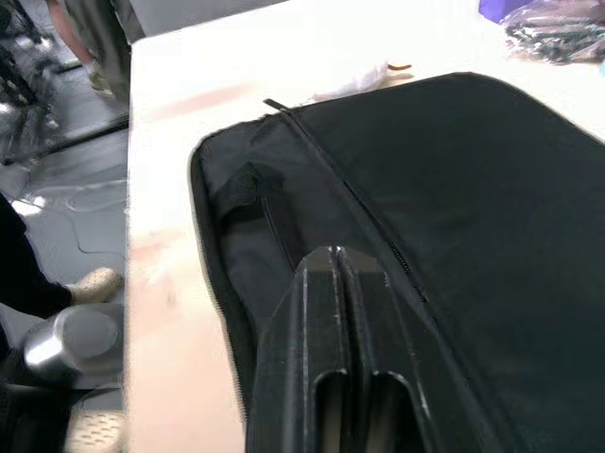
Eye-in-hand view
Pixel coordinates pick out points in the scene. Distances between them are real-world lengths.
point-to-point distance point (162, 378)–point (246, 300) - 2.6 inches.
dist point (406, 312) to point (469, 292) - 5.5 inches.
closer to camera (point (406, 312) vs point (380, 39)) - Point (406, 312).
